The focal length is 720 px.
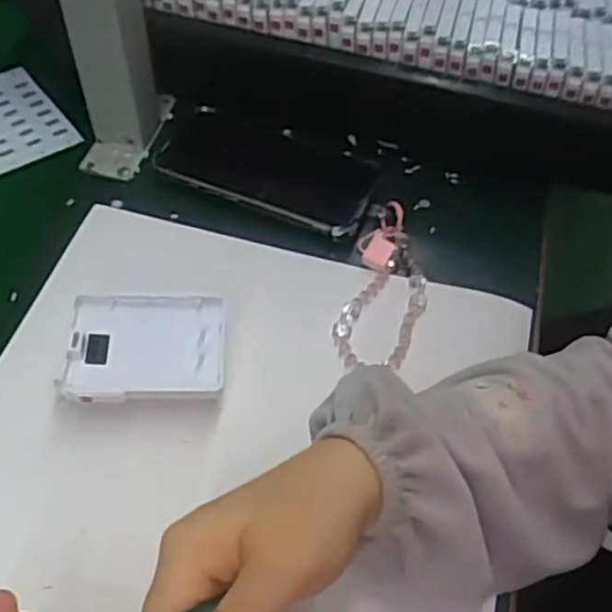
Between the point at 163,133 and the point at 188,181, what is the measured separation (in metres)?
0.084

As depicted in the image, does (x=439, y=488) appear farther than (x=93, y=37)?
No

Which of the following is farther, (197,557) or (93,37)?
(93,37)

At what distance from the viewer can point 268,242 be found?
0.500 metres

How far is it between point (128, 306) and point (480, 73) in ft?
0.923

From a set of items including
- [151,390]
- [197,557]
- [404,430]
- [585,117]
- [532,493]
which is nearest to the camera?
[197,557]

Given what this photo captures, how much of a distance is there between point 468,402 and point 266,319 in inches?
8.07

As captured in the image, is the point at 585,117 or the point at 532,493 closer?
the point at 532,493

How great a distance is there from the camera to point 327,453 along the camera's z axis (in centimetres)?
30.0

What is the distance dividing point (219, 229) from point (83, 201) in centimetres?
9.9

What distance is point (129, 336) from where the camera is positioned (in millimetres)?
424

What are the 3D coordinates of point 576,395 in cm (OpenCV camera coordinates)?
(13.3, 4.4, 35.0)

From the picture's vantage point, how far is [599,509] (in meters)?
0.344

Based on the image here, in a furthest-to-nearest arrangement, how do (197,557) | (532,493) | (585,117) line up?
(585,117) → (532,493) → (197,557)

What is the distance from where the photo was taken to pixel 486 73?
502 mm

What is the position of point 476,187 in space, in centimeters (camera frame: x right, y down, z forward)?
(12.6, -8.7, 54.4)

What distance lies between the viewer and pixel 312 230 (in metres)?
0.498

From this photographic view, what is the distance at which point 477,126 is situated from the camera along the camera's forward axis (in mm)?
523

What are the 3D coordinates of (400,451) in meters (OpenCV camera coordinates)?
(0.039, 0.060, 0.294)

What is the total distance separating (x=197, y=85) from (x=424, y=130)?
166 millimetres

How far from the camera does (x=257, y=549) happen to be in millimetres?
258

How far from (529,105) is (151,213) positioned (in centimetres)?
26.8

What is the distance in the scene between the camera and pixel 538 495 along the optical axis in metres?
0.336
